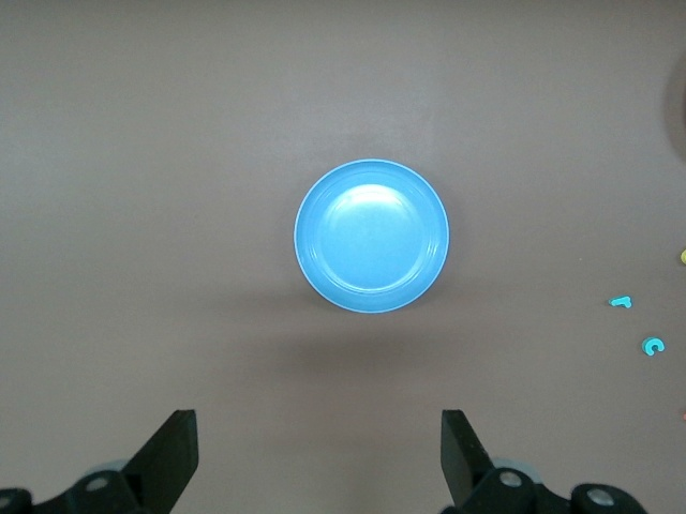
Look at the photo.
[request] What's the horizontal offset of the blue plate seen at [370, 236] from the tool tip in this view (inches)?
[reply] 1.6 right
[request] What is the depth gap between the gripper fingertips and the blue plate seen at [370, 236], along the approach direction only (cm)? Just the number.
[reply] 39.2
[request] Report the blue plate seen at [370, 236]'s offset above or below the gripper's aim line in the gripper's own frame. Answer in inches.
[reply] 2.4 up
